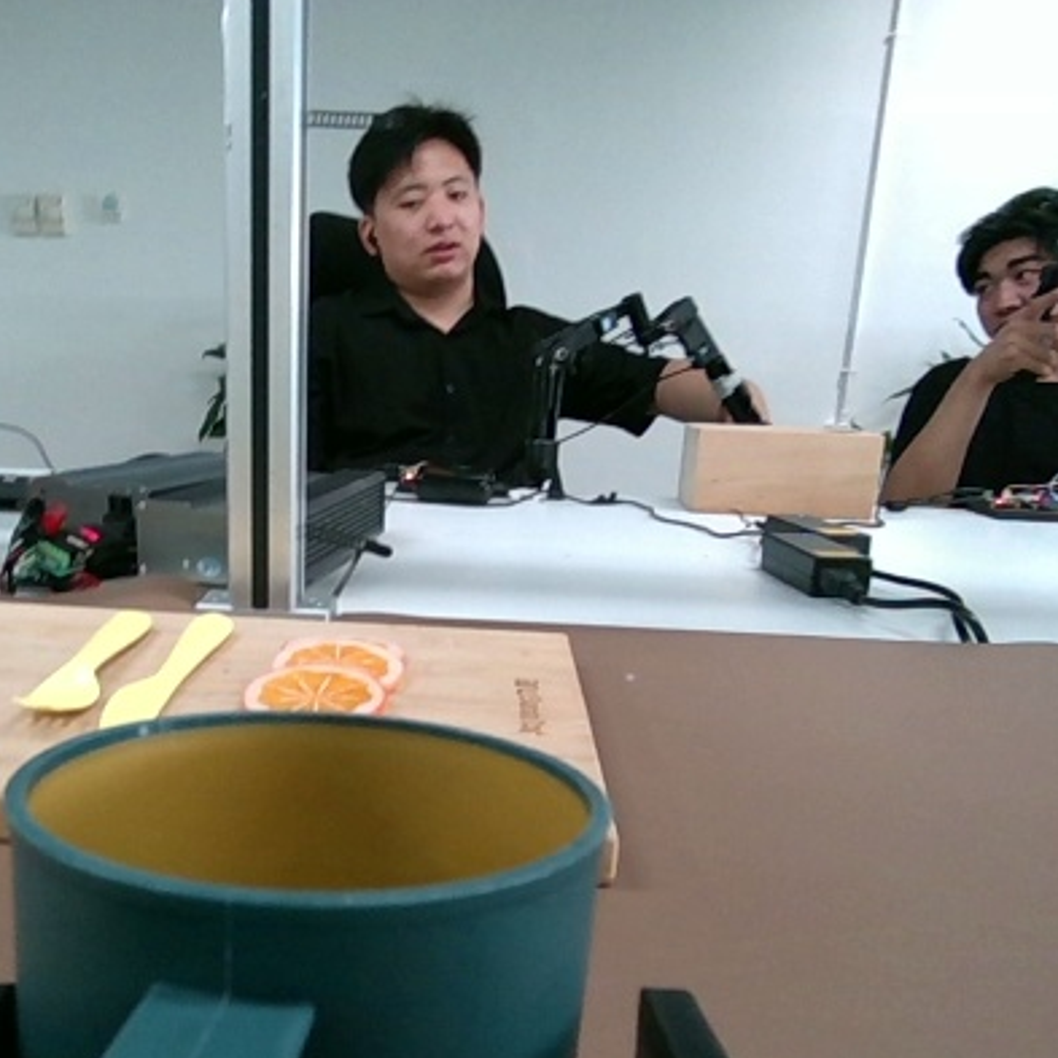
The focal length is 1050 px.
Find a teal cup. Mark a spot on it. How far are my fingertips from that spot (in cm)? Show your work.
Where the fingertips would meet: pixel (328, 1047), depth ≈ 16.4 cm
Teal cup: pixel (305, 930), depth ≈ 10.5 cm
Forward = object depth - fingertip depth = 10.5 - 16.4 = -5.9 cm
Right of the fingertips ≈ 0.2 cm
Down from the fingertips ≈ -3.4 cm
Total distance = √(forward² + right² + down²) = √((-5.9)² + 0.2² + (-3.4)²) = 6.8 cm
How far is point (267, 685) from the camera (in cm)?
42.7
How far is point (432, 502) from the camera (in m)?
1.16
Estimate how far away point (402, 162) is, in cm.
149.0
